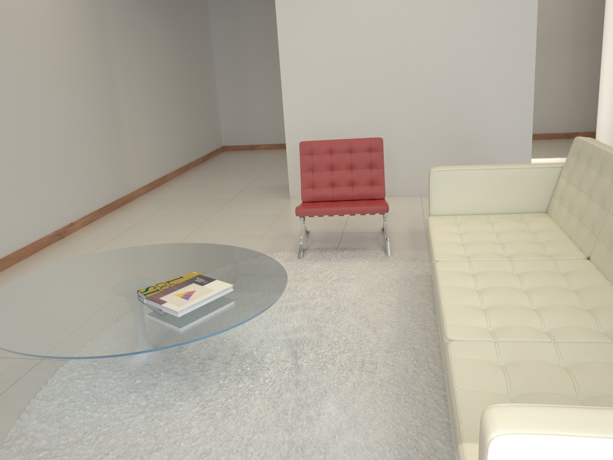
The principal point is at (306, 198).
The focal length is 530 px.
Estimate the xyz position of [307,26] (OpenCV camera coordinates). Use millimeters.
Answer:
(9, -1730, 5331)

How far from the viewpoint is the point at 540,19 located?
26.4 ft

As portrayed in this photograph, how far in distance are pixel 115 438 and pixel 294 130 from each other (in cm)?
390

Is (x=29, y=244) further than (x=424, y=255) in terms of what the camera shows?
Yes

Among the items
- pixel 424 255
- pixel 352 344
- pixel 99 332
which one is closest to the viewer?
pixel 99 332

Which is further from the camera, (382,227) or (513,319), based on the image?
(382,227)

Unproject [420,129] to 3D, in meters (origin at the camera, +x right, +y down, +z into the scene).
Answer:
(1.16, -0.71, 5.40)

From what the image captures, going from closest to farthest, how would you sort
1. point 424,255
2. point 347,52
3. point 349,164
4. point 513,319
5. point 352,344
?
point 513,319, point 352,344, point 424,255, point 349,164, point 347,52

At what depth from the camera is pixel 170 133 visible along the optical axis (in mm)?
7322

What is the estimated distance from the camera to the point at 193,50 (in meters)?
8.19

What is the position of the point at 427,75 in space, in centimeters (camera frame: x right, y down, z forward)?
(120, -122, 525)

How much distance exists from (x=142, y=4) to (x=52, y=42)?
1.98 metres

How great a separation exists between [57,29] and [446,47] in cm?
370

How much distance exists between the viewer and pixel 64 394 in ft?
8.25

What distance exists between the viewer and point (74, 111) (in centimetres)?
520

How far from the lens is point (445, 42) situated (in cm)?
514

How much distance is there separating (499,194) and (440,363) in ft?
4.14

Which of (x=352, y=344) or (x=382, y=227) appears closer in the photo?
(x=352, y=344)

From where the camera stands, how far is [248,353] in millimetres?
2750

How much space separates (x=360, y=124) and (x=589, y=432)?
15.3 feet

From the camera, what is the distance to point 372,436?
209 cm

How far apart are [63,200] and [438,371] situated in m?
3.93

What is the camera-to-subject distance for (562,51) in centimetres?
810
